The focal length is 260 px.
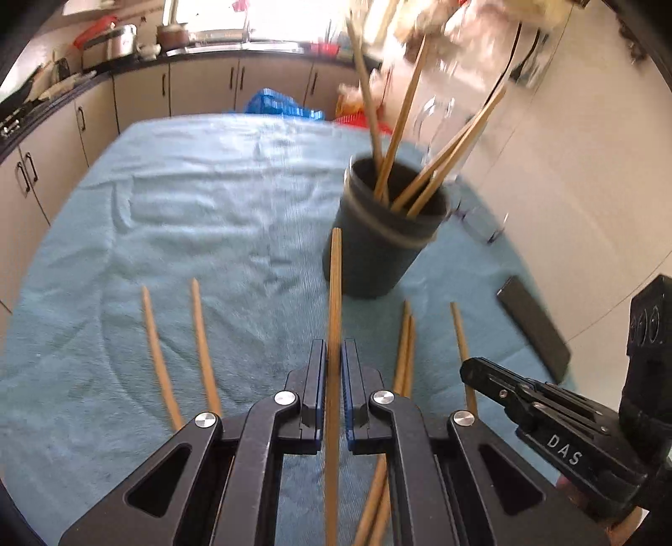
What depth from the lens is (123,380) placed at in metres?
0.129

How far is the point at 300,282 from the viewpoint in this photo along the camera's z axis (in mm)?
221

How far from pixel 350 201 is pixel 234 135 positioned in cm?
30.6

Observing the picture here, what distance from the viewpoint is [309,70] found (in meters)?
0.973

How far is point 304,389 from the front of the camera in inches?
3.26

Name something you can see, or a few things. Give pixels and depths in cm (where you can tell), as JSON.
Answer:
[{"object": "single", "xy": [461, 335]}, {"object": "desk", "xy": [189, 201], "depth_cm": 24.2}]

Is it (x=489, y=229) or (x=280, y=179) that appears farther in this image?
(x=489, y=229)

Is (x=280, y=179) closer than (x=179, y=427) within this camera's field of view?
No

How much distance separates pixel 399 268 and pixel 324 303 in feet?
0.221

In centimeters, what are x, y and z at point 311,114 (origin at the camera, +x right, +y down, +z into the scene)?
(-6.5, -47.5, 62.9)

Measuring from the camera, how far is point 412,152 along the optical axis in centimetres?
47.5

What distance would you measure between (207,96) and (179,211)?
3.988ft

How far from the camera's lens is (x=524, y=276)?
1.082ft

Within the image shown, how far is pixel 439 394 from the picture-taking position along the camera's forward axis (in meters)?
0.190

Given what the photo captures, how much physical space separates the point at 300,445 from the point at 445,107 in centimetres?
51.2

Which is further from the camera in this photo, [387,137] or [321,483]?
[387,137]

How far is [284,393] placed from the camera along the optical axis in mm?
80

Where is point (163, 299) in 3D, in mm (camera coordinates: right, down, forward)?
(-138, 16, 176)
